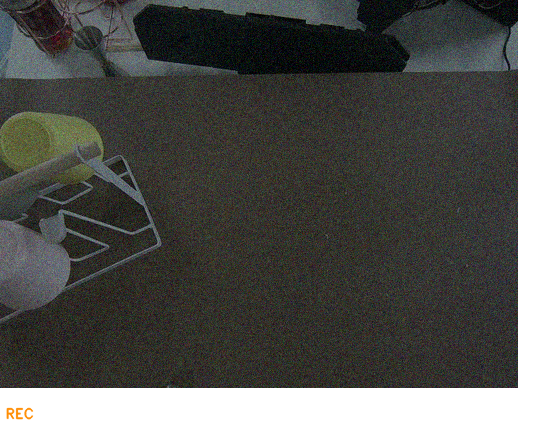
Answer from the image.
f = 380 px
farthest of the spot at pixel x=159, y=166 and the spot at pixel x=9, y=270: The spot at pixel x=159, y=166.
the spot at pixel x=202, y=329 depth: 449 mm.
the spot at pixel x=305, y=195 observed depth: 492 mm.
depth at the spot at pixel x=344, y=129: 515 mm.
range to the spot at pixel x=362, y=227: 482 mm.
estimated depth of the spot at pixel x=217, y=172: 498 mm.
